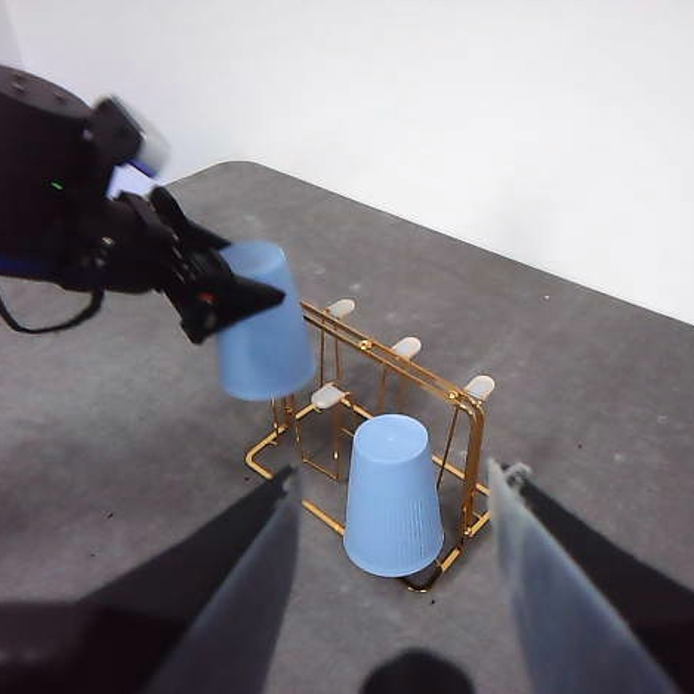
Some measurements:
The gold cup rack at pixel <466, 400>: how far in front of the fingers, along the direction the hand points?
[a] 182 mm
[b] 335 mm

[b]

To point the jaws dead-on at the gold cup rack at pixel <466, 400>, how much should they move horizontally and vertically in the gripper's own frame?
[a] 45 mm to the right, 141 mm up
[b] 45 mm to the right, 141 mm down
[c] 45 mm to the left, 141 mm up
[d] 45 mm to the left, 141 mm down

[b]

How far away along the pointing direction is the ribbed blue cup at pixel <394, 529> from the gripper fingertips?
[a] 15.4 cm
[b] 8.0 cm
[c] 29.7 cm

[c]

